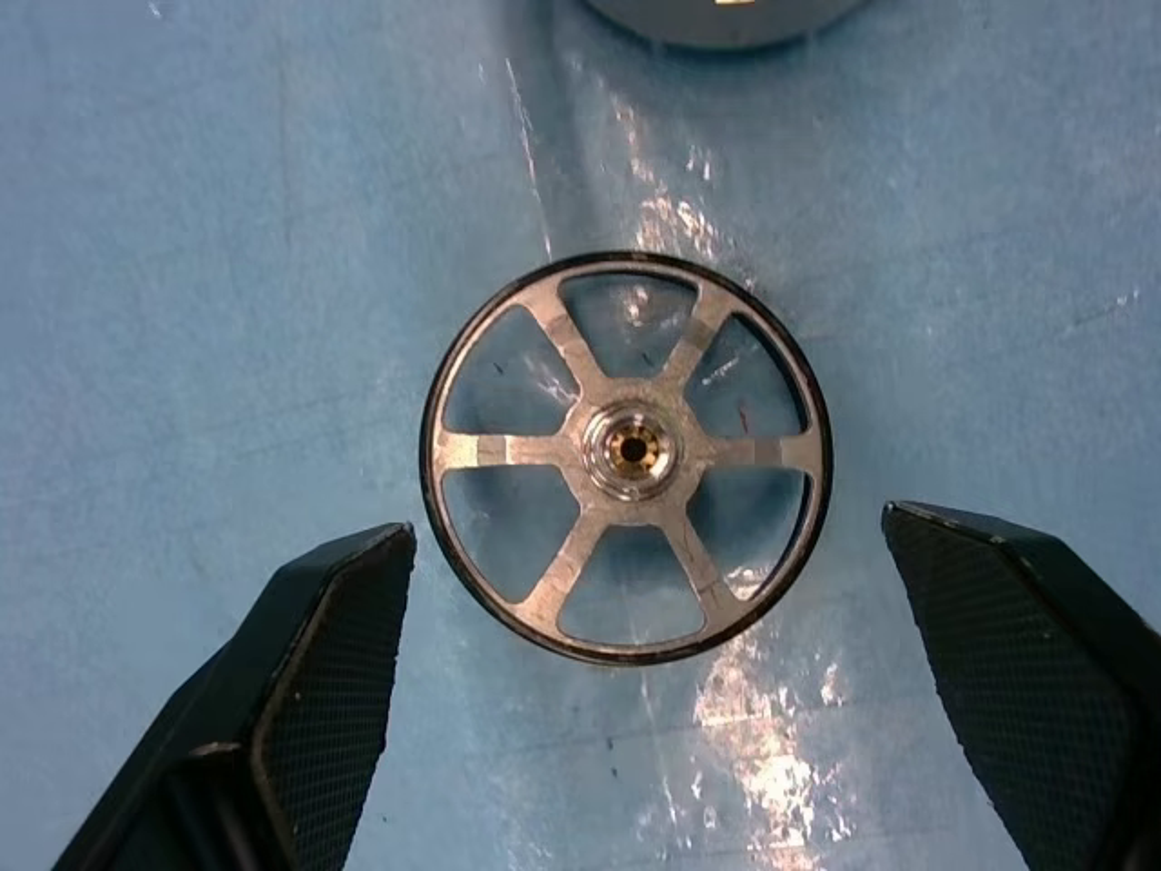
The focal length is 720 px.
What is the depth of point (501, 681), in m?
0.177
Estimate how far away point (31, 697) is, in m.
0.197
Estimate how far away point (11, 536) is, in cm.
19.0
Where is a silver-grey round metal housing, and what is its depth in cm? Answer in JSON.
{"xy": [630, 449], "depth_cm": 14.0}
